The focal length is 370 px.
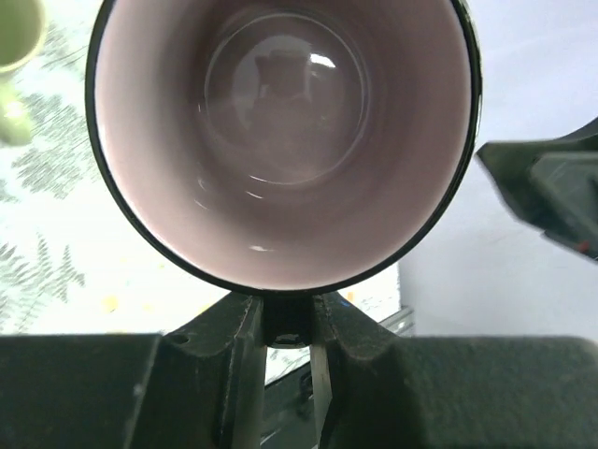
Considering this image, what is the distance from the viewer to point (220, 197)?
12.5 centimetres

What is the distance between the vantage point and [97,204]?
1.094 feet

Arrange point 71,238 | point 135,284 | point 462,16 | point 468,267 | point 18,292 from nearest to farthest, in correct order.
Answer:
1. point 462,16
2. point 18,292
3. point 71,238
4. point 135,284
5. point 468,267

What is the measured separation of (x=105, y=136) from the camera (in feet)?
0.28

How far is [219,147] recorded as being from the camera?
0.460 feet

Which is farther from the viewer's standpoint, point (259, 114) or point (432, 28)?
point (259, 114)

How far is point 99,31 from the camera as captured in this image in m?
0.08

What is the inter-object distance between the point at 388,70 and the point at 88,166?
29.8cm

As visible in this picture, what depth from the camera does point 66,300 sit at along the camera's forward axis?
312 mm

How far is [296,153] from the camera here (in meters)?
0.15

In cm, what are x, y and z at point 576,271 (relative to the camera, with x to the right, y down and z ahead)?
(48.9, 7.5, 62.0)

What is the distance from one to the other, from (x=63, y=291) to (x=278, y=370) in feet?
0.99

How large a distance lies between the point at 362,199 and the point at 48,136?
300 millimetres

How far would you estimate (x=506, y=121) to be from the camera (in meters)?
0.67

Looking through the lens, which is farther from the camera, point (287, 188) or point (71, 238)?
point (71, 238)

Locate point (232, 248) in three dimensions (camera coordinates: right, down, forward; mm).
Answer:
(-17, 6, 107)

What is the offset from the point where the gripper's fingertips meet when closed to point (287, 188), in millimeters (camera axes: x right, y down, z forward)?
(0, -33, -5)

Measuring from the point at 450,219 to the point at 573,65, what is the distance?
1.058 ft

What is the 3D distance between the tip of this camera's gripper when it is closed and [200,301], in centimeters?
29.1

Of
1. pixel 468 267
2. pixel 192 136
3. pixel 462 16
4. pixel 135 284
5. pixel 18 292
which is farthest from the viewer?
pixel 468 267

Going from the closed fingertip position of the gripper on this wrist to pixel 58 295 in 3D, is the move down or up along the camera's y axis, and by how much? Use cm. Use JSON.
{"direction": "down", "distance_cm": 3.9}

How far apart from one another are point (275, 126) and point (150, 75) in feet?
0.19

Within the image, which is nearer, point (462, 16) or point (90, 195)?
point (462, 16)

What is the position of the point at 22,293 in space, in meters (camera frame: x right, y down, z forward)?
(-0.215, 0.052, 0.289)

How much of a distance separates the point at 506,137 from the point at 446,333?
1.370 feet

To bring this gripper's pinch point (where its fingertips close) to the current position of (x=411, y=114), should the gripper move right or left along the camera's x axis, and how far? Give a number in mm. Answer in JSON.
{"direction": "right", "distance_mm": 39}

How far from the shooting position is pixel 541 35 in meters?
0.62
